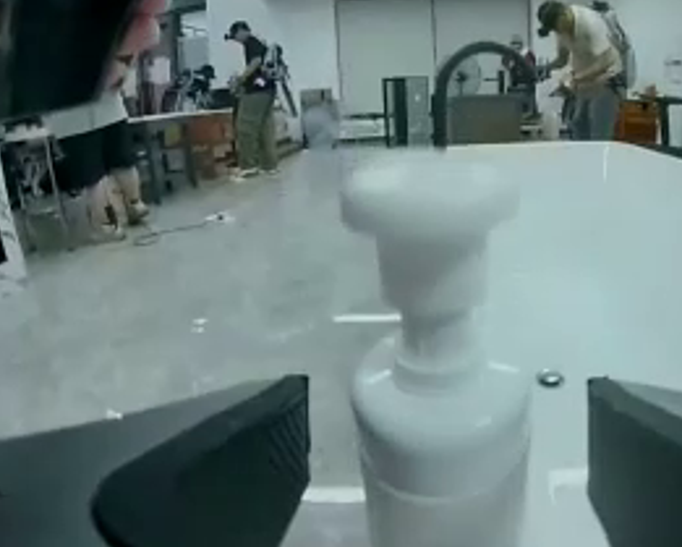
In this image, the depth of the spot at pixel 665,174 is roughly 32.9 in.
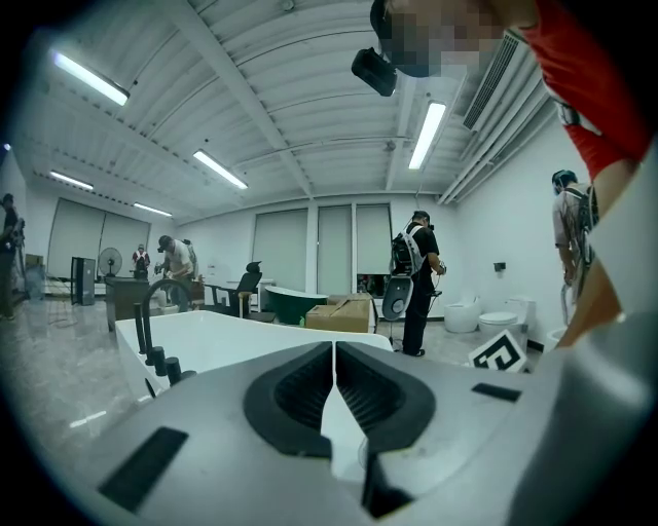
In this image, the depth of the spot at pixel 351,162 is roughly 98.1 in.
